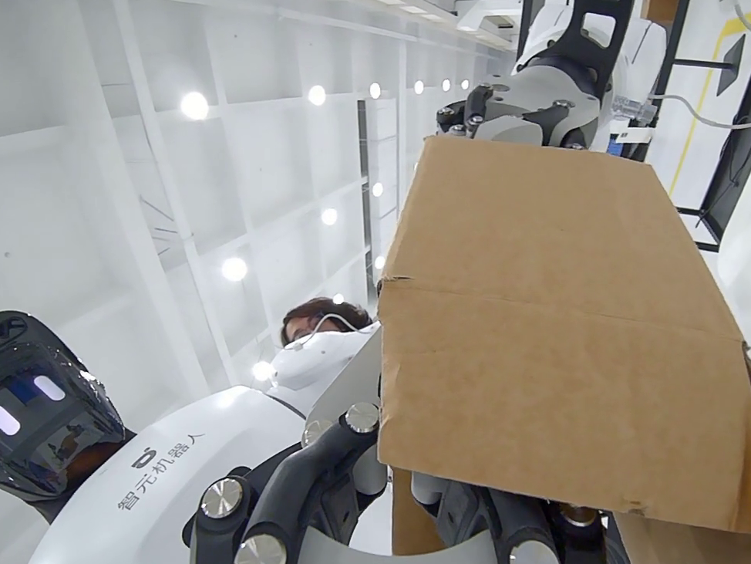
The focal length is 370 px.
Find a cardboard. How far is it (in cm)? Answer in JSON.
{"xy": [563, 345], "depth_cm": 7.0}
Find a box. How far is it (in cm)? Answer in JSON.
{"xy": [518, 254], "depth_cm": 8.3}
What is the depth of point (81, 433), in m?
0.419
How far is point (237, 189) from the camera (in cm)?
388.1
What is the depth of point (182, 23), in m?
3.082
